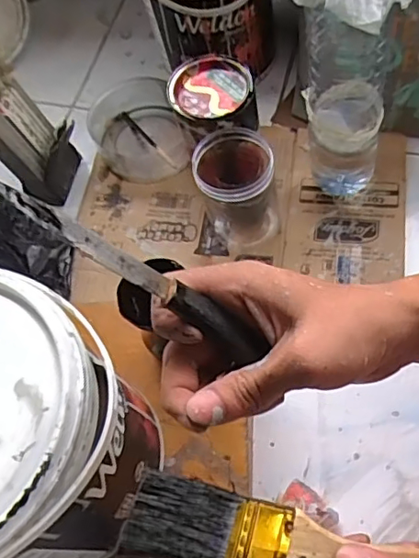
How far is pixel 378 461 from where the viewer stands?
54.6 cm

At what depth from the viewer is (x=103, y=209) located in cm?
76.3

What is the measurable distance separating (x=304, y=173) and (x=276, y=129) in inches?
3.53

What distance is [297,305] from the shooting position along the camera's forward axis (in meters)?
0.248

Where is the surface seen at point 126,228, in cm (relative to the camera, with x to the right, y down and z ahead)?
(-9.9, -6.3, 74.1)

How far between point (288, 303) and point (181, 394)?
0.220ft

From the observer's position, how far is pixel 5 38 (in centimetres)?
90.3

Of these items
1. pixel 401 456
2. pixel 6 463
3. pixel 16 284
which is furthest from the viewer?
pixel 401 456

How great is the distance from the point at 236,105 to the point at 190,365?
42.9 centimetres

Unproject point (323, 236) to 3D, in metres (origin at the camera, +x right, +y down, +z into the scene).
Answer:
(0.151, -0.053, 0.682)

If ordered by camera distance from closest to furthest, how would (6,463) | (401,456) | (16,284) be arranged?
(6,463), (16,284), (401,456)

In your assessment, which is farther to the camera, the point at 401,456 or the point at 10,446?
the point at 401,456

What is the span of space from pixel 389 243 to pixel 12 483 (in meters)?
0.515

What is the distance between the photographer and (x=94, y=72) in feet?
2.972

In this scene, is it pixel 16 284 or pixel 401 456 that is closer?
pixel 16 284

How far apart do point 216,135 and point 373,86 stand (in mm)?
181

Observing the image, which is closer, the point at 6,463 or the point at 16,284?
the point at 6,463

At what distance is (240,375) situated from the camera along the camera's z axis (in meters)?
0.254

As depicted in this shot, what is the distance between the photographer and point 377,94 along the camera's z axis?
1.901 ft

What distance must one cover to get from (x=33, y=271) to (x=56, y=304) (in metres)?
0.378

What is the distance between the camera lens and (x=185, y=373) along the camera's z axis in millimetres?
269

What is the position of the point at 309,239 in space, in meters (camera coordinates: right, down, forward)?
(0.133, -0.050, 0.687)

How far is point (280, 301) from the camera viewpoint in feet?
0.827
